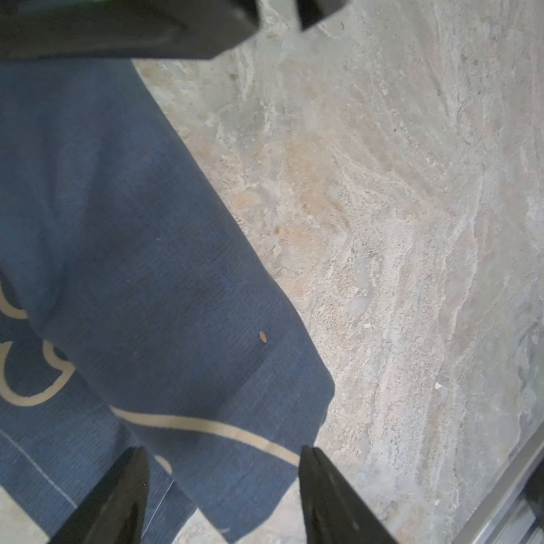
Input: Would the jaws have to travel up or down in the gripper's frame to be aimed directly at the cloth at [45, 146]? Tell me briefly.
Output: Shift up.
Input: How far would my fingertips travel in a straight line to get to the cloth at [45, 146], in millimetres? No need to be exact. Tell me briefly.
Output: Estimated at 123 millimeters.
